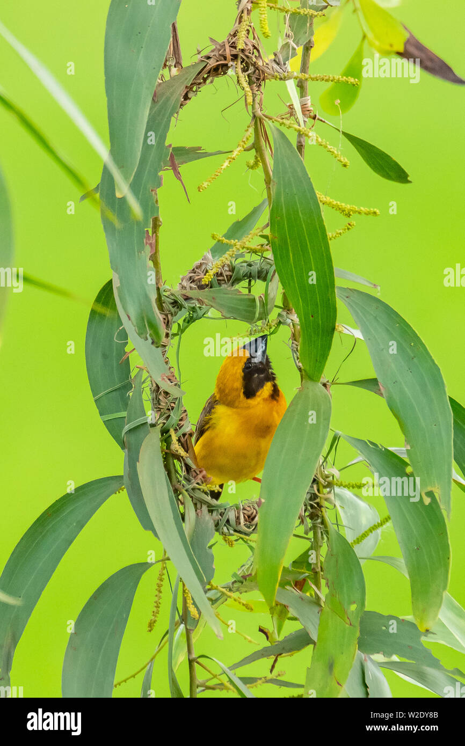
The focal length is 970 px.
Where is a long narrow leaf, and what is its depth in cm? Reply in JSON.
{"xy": [100, 635], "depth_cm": 50.2}
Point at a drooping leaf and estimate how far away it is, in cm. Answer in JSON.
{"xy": [135, 233], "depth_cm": 41.8}
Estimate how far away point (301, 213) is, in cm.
43.5
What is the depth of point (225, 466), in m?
0.647
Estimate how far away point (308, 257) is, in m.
0.433
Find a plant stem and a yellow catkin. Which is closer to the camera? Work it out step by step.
Plant stem: at (304, 86), depth: about 49.0 cm
Yellow catkin: at (315, 78), depth: about 44.3 cm
Comparison: 44.3 < 49.0
Closer: yellow catkin
